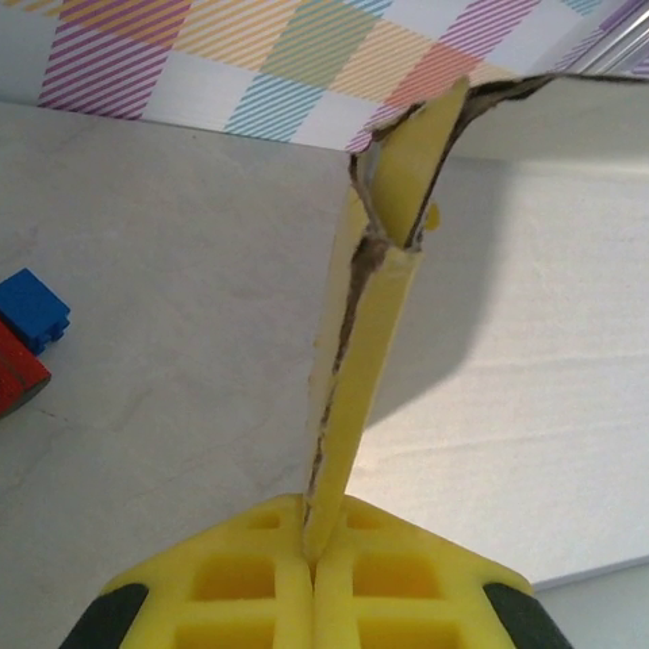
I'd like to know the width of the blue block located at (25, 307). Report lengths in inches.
1.3 inches

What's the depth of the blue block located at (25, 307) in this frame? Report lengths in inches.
12.5 inches

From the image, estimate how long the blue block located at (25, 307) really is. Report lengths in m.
0.048 meters

